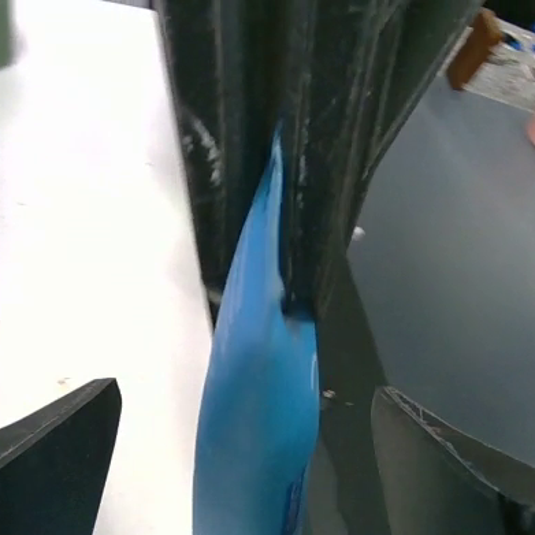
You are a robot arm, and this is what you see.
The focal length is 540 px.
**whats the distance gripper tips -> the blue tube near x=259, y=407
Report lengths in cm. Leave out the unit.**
6.6

